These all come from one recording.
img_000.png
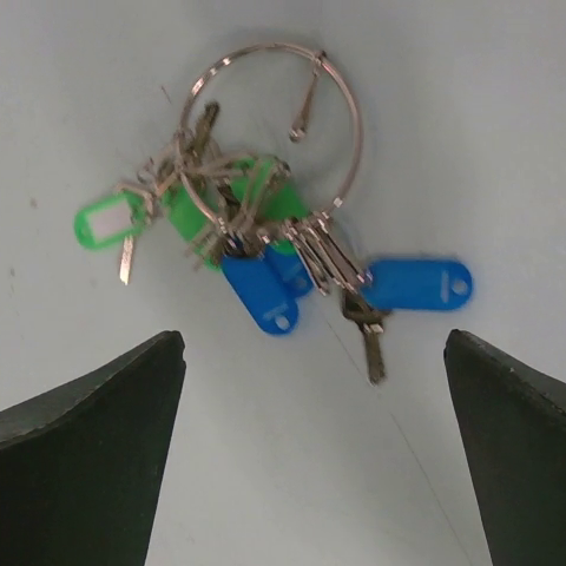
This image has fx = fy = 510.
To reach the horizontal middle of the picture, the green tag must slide right.
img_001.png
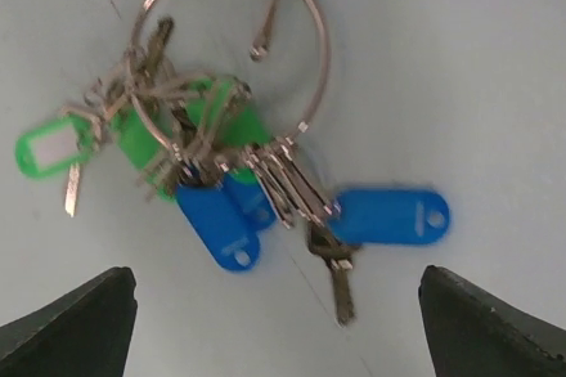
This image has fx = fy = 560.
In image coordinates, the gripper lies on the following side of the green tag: right.
